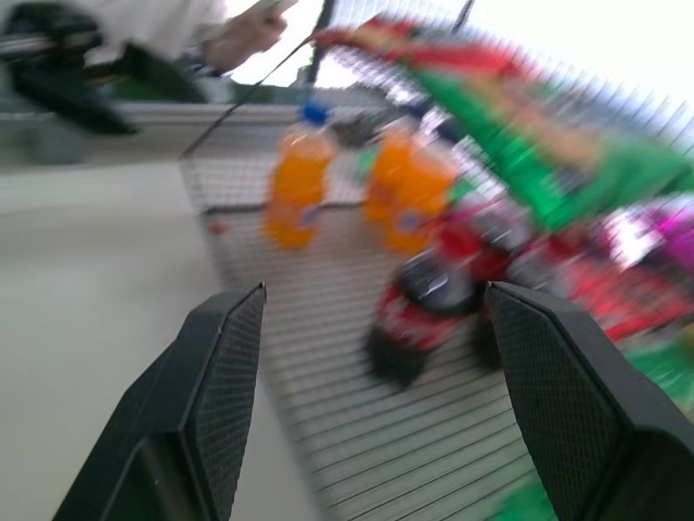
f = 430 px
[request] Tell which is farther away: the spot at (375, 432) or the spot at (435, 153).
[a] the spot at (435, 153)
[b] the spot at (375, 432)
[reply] a
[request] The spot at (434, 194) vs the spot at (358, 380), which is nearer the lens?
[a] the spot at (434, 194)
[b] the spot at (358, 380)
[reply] b
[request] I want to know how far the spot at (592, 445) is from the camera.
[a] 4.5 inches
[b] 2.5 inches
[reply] b
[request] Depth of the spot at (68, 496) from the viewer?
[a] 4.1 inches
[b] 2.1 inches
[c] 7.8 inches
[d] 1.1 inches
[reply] b
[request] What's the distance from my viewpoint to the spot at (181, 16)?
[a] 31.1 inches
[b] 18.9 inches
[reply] a
